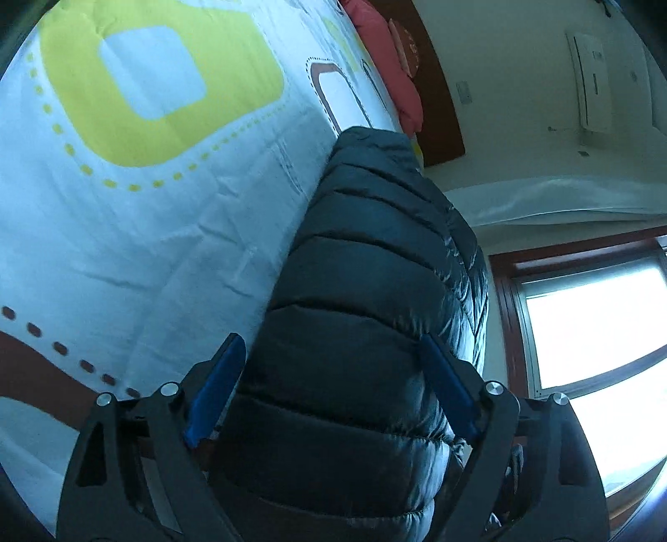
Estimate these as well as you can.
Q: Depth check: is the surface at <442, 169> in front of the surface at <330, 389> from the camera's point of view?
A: no
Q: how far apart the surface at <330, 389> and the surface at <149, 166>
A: I'd say 13.7 cm.
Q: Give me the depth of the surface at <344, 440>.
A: Roughly 9.1 cm.
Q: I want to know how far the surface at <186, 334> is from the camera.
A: About 11.0 cm from the camera.
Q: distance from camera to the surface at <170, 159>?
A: Somewhere near 10.7 cm.
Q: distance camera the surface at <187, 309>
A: 11.3 cm.
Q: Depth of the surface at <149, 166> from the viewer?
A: The depth is 9.5 cm.
